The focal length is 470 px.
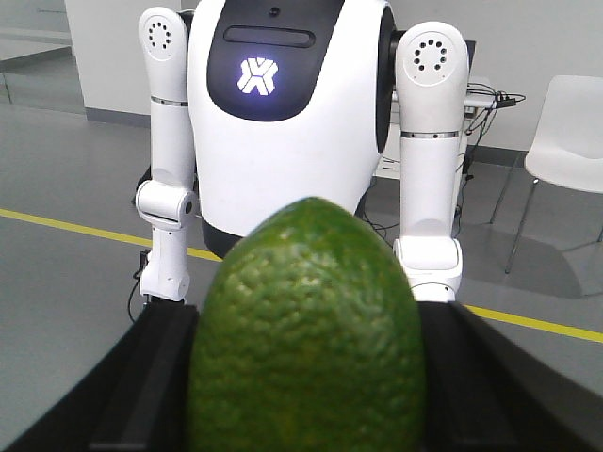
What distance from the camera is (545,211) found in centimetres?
276.9

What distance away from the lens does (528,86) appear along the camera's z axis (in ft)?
10.21

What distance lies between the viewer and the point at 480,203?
9.369 feet

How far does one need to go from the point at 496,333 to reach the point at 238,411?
5.9 cm

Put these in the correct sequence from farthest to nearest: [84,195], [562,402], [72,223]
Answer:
[84,195]
[72,223]
[562,402]

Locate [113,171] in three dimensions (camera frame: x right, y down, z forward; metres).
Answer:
(-1.268, -0.254, 3.109)

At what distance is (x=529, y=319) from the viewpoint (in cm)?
190.3

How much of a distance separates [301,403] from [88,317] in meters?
1.97

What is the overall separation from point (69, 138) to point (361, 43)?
360.1 cm

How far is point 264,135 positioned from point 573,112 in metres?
2.06

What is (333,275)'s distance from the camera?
0.304 feet

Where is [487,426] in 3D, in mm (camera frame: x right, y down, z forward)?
(31, 37, 80)

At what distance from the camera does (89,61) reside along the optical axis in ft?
12.60

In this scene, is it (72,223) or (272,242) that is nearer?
(272,242)

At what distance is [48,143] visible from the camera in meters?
3.53

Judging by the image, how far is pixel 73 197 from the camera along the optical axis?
2.75 m

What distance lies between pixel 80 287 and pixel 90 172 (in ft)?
4.30

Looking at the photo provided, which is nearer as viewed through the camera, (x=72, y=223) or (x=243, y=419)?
(x=243, y=419)

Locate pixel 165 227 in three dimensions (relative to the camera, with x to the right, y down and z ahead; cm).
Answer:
(-26.6, 3.4, 89.5)

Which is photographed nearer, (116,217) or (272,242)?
(272,242)

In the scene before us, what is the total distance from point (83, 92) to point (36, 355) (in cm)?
294.9

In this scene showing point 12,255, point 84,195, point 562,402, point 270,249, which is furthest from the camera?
point 84,195

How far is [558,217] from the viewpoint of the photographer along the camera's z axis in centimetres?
270.1
